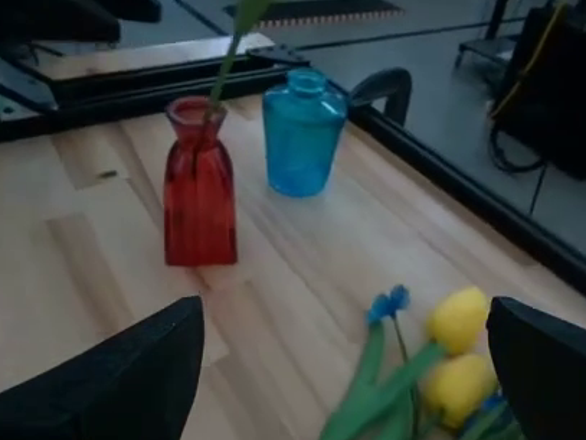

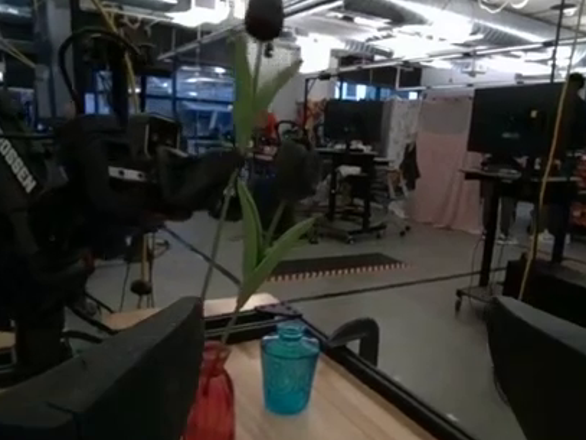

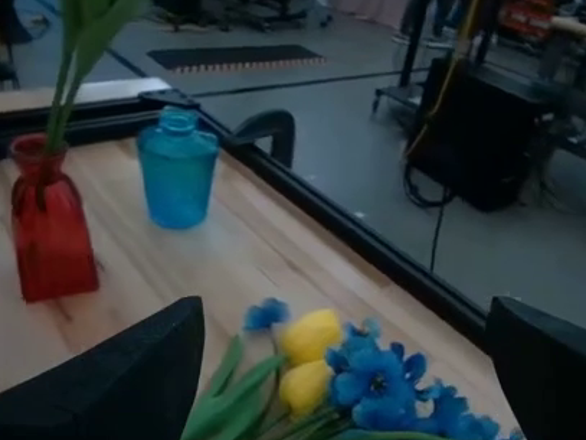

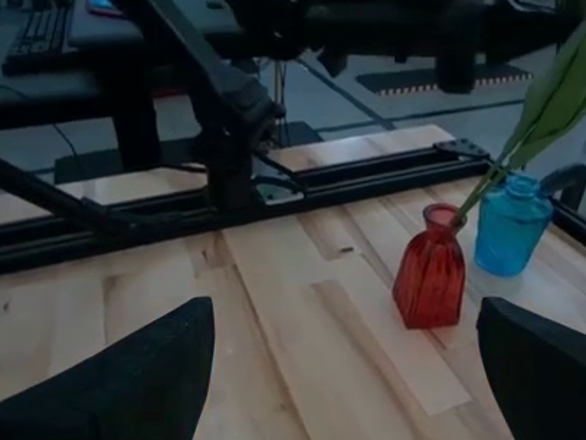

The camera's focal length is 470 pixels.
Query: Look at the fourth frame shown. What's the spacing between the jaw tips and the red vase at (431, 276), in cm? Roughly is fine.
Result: 32 centimetres
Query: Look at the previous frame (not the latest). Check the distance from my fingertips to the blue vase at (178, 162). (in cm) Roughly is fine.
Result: 31 centimetres
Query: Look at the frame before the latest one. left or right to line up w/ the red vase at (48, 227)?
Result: left
